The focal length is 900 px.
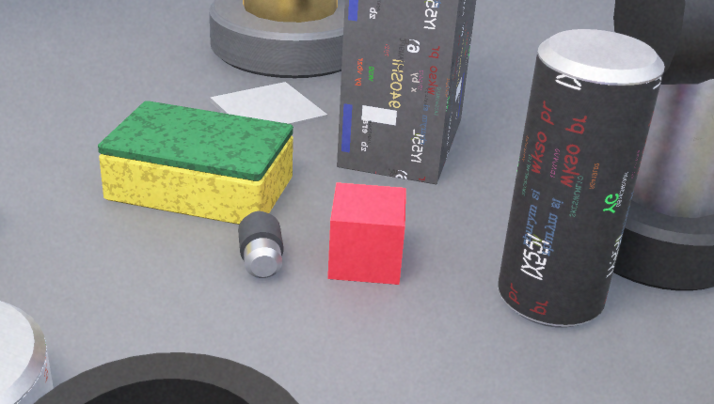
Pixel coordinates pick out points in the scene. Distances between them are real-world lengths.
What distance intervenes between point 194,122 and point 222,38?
0.554ft

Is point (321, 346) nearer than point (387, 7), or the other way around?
point (321, 346)

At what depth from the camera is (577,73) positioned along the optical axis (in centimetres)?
36.8

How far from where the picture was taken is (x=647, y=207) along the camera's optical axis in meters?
0.466

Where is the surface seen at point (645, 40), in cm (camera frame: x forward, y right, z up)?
(42.7, 13.6, 7.6)

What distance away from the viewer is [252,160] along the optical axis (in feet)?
1.593

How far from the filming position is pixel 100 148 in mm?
491

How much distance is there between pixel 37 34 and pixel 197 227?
0.313 m

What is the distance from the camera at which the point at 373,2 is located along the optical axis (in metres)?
0.497

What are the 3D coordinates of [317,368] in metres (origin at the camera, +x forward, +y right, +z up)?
(0.402, -0.018, -0.074)

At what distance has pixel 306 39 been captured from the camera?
0.649m

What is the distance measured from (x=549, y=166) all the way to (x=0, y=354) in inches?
9.35

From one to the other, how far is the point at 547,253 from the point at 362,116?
0.165 metres

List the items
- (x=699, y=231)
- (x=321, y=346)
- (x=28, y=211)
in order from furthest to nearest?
(x=28, y=211)
(x=699, y=231)
(x=321, y=346)

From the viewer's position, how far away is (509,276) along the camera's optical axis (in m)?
0.435

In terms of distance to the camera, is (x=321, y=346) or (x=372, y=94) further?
(x=372, y=94)

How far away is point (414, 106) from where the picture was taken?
0.522m
